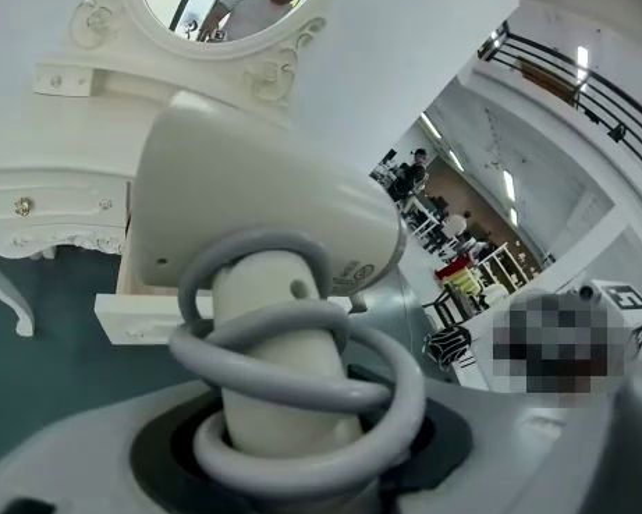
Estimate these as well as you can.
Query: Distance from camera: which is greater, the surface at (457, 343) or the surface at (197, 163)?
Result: The surface at (457, 343).
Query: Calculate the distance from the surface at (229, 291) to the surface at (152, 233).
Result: 4.2 cm.
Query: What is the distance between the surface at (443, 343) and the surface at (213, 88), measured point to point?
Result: 238.8 cm.
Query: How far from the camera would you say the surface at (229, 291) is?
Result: 7.7 cm.
